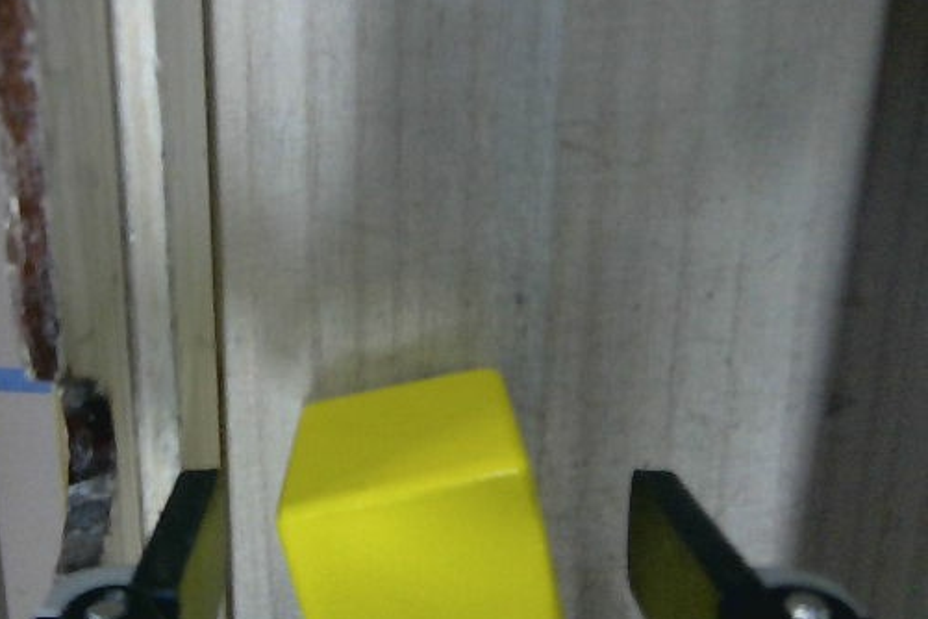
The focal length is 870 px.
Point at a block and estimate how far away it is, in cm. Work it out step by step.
Location: (412, 530)
Opposite edges: (291, 570), (541, 517)
Size in pixels = √((541 - 291)² + (570 - 517)²) = 256 px
Real size ≈ 4.7 cm
Distance = focal length × real size / size in pixels = 870 × 4.7 / 256 = 16.0 cm
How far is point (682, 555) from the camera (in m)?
0.12
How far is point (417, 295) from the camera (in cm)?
19.7
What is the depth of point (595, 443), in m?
0.20
